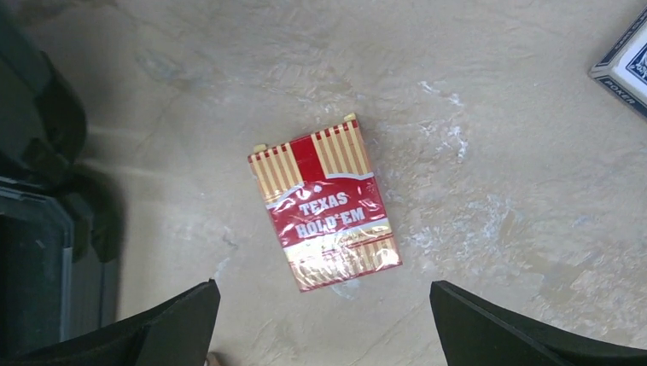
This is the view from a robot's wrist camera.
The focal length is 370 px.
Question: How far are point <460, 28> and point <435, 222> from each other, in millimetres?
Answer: 114 mm

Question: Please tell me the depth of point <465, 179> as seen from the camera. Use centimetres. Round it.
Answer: 22 cm

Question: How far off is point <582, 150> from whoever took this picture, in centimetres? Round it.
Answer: 21 cm

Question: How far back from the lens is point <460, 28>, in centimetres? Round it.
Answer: 20 cm

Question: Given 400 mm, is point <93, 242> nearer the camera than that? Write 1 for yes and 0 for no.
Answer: 1

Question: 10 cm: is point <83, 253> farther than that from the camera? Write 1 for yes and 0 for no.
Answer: 1

